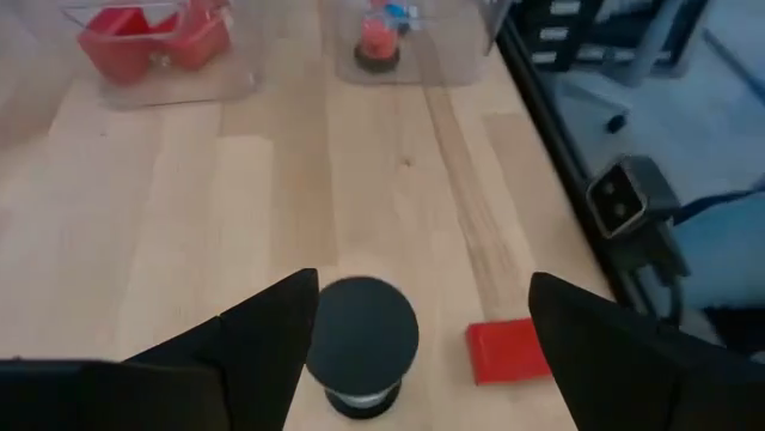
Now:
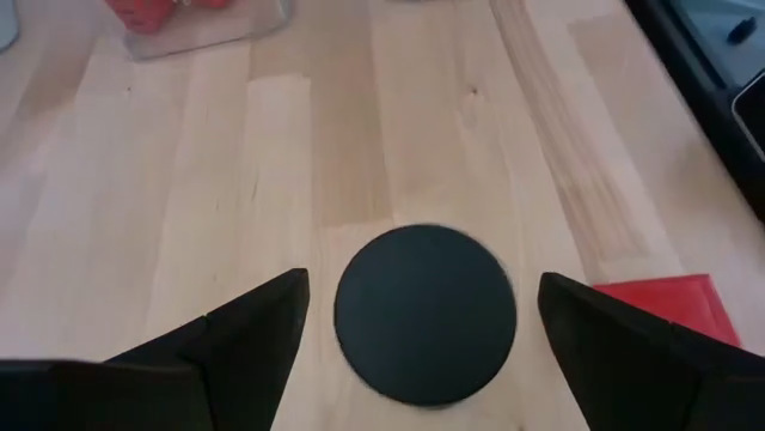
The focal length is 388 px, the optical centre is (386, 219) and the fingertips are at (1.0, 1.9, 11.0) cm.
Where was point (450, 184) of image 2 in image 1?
[385, 242]
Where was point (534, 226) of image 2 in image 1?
[448, 278]
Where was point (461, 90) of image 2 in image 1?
[398, 162]
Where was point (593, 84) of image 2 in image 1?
[499, 167]
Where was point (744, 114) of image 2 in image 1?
[594, 200]
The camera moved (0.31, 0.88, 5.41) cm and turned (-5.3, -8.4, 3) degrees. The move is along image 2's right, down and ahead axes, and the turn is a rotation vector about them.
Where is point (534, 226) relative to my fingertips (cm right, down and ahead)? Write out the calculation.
In image 1: (448, 278)
Lens distortion: small
Without the rotation = (448, 278) rotated by (5.3, 8.4, -3) degrees = (509, 238)
Disparity in x = 509 − 534 = -25 px
Pixels from centre = 509 − 386 = 123 px
Depth = (focal length × move right − pixels from centre × move ahead) / disparity = (388 × 0.31 − 123 × 5.41) / (-25) = (120.28 − 665.43) / (-25) = -545.15 / (-25) = 21.8 cm
Right of the camera = (x − centre x) × depth / focal length = (534 − 386) × 21.8 / 388 = 8.3 cm
Down from the camera = (y − centre y) × depth / focal length = (226 − 219) × 21.8 / 388 = 0.4 cm
From the fingertips = (right, down, depth) − fingertips = (8.3, 0.4, 21.8) − (1.0, 1.9, 11.0) = (7.3, -1.5, 10.8) cm
Is that point where the fingertips would close? no
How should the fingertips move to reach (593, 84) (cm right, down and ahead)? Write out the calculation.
In image 1: (499, 167)
Lens distortion: small
Without the rotation = (499, 167) rotated by (5.3, 8.4, -3) degrees = (563, 118)
Disparity in y = 118 − 84 = 34 px
Pixels from centre = 118 − 219 = -101 px
Depth = (focal length × move down − pixels from centre × move ahead) / disparity = (388 × 0.88 − (-101) × 5.41) / 34 = (341.44 − (-546.41)) / 34 = 887.85 / 34 = 26.1 cm
Right of the camera ≈ 14.1 cm
Down from the camera ≈ -9.2 cm
From the fingertips = (right, down, depth) − fingertips = (14.1, -9.2, 26.1) − (1.0, 1.9, 11.0) = (13.1, -11.1, 15.1) cm
Is that point where the fingertips would close? no
